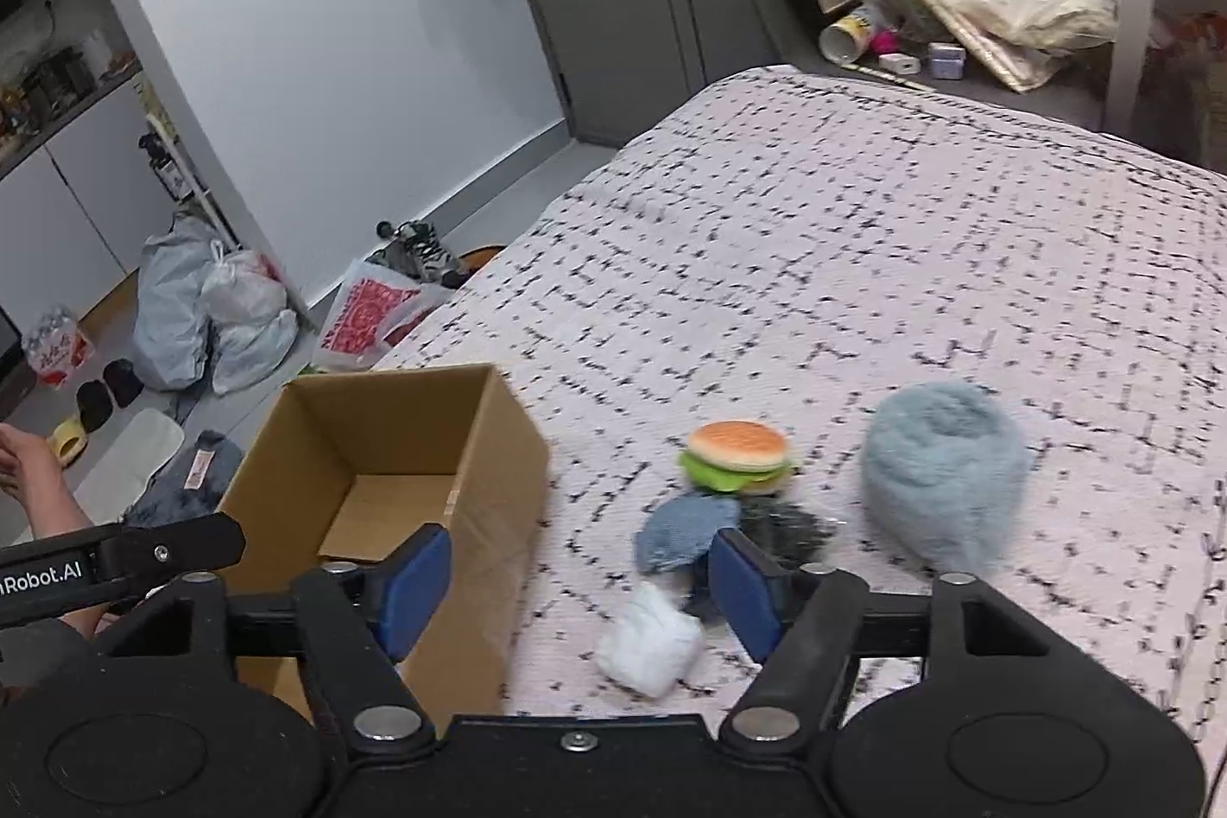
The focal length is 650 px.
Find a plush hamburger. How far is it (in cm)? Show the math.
Position in the image: (730, 458)
Opposite edges: (680, 456), (788, 456)
Apparent span = 788 - 680 = 108 px
Actual span ≈ 5.7 cm
Depth = focal length * actual span / apparent span = 650 * 5.7 / 108 = 34.3 cm
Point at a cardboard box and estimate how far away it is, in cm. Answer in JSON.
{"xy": [351, 461], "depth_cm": 41.6}
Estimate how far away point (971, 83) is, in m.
0.625
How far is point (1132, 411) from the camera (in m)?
0.264
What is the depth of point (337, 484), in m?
0.406
